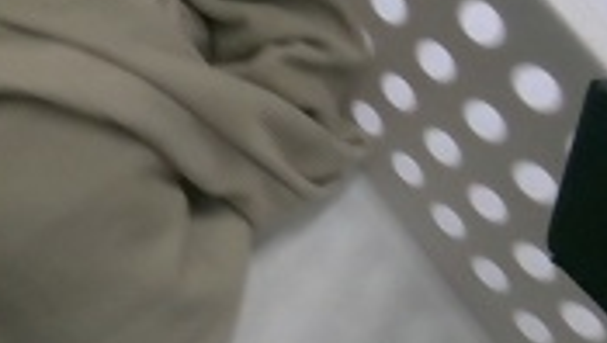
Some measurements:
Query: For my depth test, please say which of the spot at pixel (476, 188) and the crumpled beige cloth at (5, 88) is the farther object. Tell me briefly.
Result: The spot at pixel (476, 188) sits farther back.
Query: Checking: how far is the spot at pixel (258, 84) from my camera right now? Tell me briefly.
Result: About 16.2 centimeters from the camera.
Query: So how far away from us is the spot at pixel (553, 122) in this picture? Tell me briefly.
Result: Looks like 14.5 centimeters.
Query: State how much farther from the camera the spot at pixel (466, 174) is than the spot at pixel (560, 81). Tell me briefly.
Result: About 3.2 centimeters.
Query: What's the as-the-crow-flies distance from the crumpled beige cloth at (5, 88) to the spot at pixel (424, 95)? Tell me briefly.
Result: 9.0 centimeters
